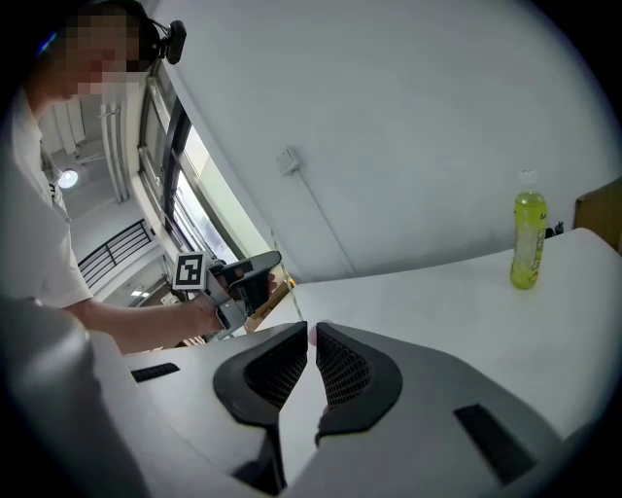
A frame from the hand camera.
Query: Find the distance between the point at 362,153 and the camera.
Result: 0.396 m
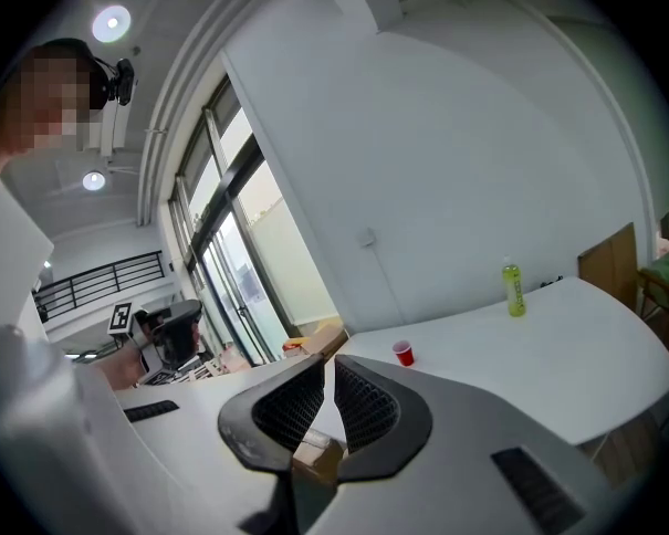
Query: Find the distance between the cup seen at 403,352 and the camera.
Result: 0.513 m
